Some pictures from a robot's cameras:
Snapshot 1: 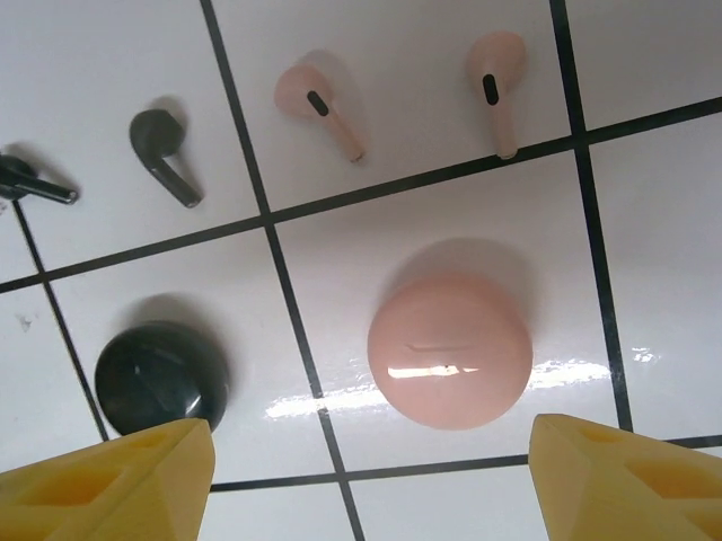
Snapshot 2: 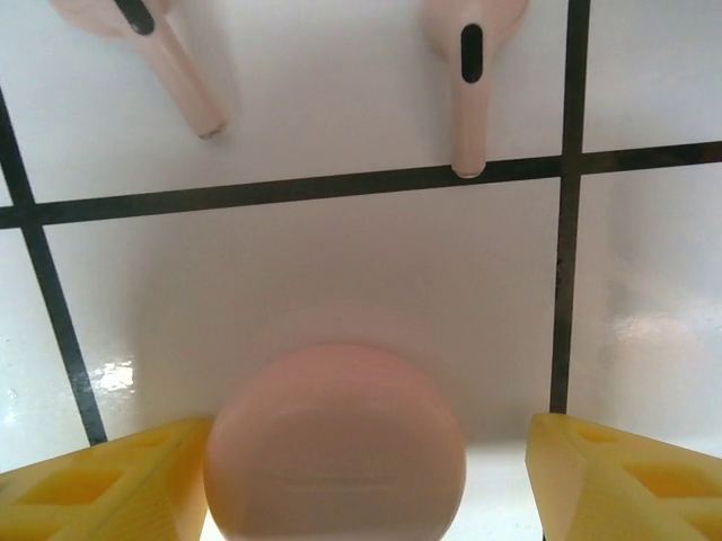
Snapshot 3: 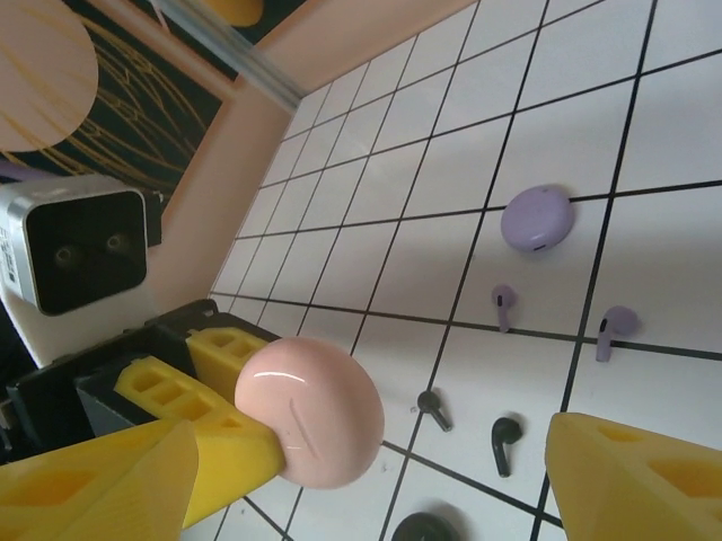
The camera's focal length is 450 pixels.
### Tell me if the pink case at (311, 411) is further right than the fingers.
Nope.

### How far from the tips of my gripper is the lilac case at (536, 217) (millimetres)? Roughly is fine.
250

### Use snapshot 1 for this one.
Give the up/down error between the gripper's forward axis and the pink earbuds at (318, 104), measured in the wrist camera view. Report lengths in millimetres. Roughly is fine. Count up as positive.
59

